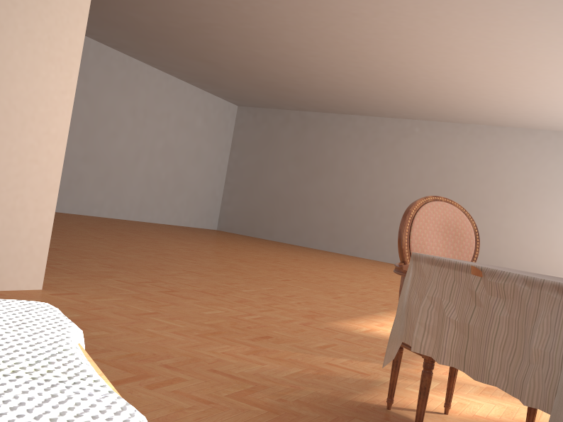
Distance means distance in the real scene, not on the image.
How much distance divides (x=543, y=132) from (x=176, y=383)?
50.4 feet

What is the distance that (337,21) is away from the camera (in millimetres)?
10226

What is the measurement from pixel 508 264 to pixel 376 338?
12.7m

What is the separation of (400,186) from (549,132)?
12.9ft

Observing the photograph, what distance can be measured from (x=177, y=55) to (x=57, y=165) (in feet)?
36.1

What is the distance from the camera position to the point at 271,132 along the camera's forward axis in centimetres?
1938

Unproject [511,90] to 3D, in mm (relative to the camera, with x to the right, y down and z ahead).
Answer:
(4582, -2401, 12689)

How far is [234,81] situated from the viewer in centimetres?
1625

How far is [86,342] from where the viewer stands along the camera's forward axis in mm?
2862

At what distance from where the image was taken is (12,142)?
367cm

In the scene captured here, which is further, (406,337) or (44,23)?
(44,23)

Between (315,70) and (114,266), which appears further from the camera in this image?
(315,70)

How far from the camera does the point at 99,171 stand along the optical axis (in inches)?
590

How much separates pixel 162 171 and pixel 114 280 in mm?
12395

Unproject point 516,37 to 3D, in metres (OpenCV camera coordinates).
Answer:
(3.55, -2.61, 9.63)

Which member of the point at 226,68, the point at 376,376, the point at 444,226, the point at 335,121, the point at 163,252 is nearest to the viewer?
the point at 444,226

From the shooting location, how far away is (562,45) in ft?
31.5

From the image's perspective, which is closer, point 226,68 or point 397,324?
point 397,324

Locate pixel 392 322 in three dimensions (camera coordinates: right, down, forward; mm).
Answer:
(947, 952, 5390)

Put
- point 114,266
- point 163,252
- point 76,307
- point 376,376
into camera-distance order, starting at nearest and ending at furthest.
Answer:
point 376,376 → point 76,307 → point 114,266 → point 163,252

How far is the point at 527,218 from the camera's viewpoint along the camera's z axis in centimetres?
1590

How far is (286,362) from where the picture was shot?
319cm

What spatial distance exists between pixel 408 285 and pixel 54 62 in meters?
2.77
